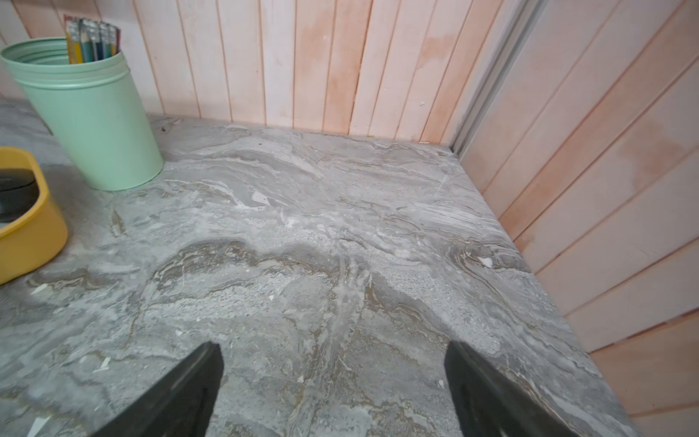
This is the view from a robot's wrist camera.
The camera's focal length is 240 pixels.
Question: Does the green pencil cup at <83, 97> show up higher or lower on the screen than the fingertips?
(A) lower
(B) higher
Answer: (B)

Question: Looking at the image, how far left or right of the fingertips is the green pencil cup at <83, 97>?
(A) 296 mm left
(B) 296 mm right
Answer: (A)

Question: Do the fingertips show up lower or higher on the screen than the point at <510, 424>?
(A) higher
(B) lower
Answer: (A)

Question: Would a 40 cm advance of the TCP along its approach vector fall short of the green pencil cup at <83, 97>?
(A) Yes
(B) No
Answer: (B)

